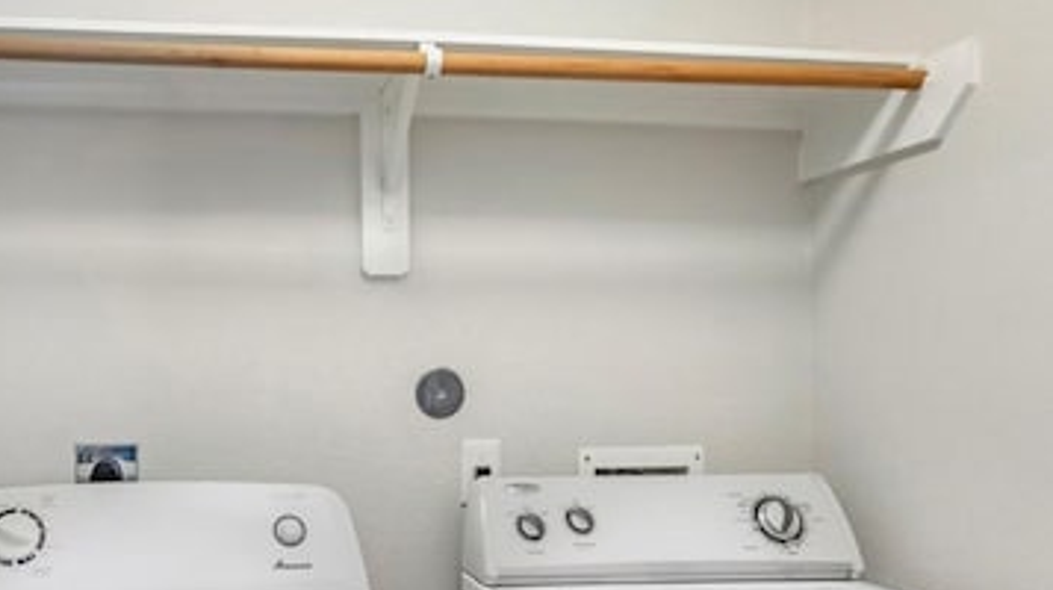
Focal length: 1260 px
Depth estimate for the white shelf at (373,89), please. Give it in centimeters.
Approximately 197.6 cm.
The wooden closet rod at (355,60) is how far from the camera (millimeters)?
Approximately 1744 mm.
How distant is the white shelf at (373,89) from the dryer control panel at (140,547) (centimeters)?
Approximately 78.4 cm.
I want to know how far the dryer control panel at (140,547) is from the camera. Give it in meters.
Approximately 1.795 m.
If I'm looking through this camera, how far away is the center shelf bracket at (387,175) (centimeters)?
Approximately 201.4 cm.
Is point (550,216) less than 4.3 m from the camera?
Yes.
